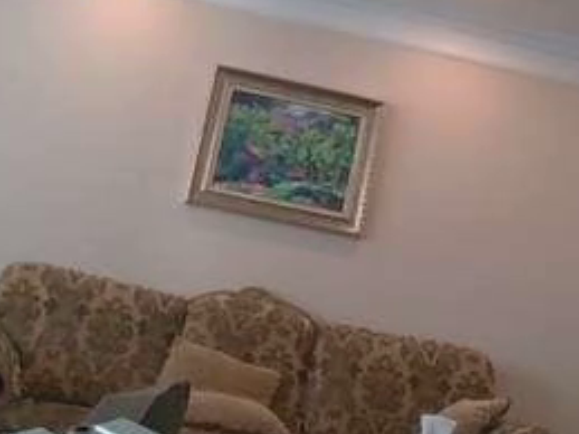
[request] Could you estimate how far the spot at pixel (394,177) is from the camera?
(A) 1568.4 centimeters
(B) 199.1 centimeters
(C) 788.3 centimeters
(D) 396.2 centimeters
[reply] (D)
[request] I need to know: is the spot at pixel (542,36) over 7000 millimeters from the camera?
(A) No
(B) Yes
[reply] (A)
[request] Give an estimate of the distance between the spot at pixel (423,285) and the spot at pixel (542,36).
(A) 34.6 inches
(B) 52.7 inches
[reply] (B)
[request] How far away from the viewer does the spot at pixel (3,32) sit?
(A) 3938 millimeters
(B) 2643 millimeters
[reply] (A)
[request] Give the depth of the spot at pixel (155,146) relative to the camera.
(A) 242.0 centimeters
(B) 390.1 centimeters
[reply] (B)
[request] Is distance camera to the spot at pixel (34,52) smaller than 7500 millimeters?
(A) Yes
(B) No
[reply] (A)
